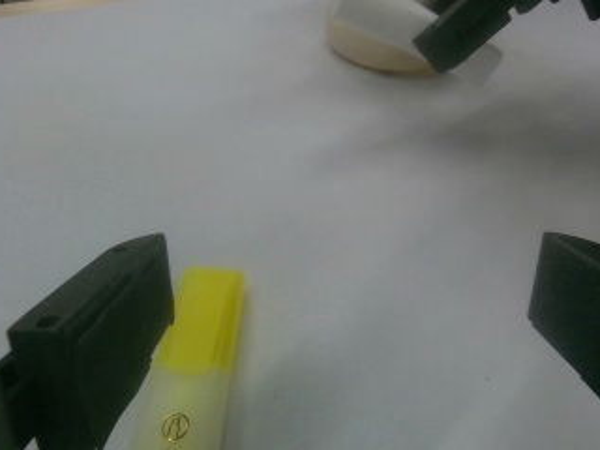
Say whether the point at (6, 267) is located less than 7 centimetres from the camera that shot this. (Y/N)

N

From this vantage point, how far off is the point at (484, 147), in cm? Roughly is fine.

24 centimetres

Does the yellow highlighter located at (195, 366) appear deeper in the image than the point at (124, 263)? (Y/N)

Y

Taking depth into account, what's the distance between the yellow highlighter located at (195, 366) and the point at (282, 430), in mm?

34 millimetres

